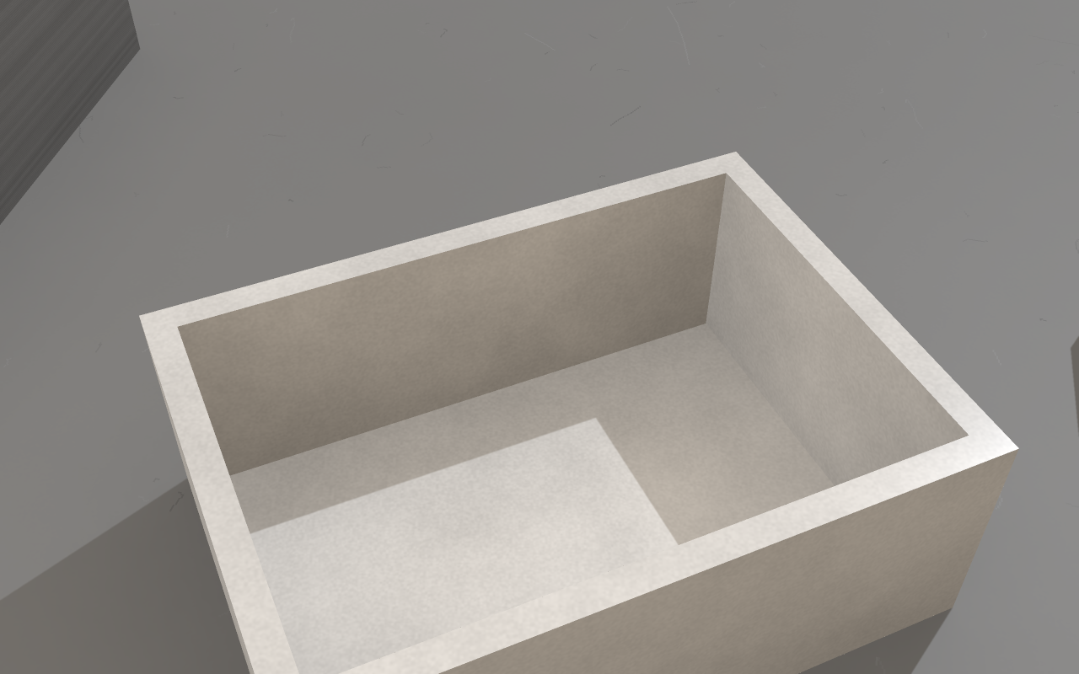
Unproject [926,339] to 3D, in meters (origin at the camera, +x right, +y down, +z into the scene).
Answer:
(0.088, 0.000, 0.283)

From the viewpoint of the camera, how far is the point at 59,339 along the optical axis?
0.28 metres

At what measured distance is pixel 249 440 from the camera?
9.66 inches

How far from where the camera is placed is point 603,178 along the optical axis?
32.6 cm

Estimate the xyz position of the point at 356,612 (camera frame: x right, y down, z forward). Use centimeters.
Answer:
(-3.3, 5.0, 22.7)

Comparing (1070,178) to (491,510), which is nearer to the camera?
(491,510)

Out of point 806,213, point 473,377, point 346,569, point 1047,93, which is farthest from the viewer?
point 1047,93

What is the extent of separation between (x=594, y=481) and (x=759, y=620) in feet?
0.18

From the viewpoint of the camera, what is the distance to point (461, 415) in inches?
10.30

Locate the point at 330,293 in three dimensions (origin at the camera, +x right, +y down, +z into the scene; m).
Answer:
(-0.039, -0.008, 0.229)

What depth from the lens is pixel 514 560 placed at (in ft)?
0.77

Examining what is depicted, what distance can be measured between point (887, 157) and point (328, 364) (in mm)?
171

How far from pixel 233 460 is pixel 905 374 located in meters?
0.13

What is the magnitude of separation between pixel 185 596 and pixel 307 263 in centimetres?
9.6

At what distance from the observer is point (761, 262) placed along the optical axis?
250mm

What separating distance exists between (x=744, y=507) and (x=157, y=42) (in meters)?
0.23

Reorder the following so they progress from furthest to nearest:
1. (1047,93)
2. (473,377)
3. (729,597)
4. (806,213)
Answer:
(1047,93), (806,213), (473,377), (729,597)

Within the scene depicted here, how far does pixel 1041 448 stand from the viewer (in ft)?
0.85

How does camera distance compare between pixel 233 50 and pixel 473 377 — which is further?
pixel 233 50

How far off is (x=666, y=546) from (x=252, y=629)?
0.295 ft

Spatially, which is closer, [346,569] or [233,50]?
[346,569]

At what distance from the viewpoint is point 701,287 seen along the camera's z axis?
0.897 ft

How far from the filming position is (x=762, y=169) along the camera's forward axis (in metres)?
0.33
